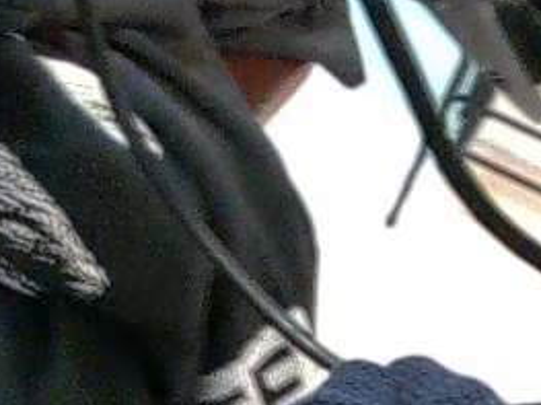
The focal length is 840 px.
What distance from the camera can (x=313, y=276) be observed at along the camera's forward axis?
13.28 inches

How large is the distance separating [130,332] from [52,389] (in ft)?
0.10

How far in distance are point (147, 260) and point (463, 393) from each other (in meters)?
0.19

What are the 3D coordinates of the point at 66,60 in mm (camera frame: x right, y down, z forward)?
(-68, -47, 290)

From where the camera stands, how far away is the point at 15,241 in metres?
0.24

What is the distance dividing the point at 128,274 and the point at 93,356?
27mm

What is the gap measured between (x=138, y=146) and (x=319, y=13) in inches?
6.81

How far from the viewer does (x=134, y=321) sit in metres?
0.26

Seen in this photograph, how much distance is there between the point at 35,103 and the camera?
0.27 meters

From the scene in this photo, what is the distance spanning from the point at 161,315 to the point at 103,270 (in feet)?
0.08

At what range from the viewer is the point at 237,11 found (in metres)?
0.37

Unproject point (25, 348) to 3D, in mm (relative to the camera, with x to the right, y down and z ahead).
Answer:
(-71, 42, 243)

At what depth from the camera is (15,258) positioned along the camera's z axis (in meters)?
0.24

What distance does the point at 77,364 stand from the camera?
251 millimetres

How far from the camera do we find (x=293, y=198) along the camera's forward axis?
1.084 ft

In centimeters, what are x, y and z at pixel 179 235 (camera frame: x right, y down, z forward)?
(-3.0, 1.1, 27.7)

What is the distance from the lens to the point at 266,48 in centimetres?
39.5

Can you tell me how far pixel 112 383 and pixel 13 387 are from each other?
1.29 inches
